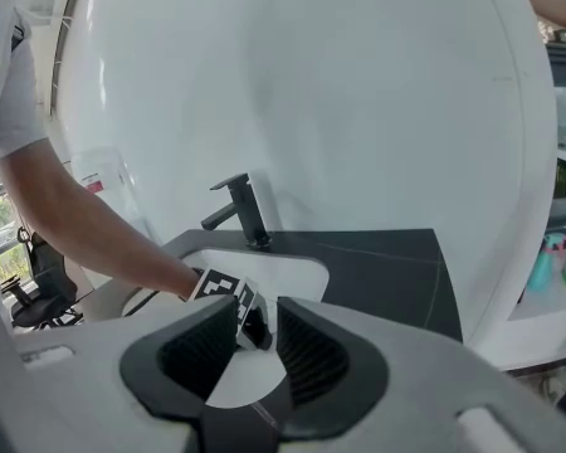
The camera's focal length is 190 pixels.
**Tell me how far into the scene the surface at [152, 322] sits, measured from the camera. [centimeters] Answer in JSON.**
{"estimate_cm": 6.7}

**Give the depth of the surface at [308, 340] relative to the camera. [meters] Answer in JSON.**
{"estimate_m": 0.083}

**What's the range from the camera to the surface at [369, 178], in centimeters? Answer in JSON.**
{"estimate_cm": 35.6}

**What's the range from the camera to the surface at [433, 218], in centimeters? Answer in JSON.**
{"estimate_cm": 33.7}

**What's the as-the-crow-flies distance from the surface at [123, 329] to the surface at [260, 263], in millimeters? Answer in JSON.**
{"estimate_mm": 384}

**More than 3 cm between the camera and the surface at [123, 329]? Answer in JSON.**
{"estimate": true}

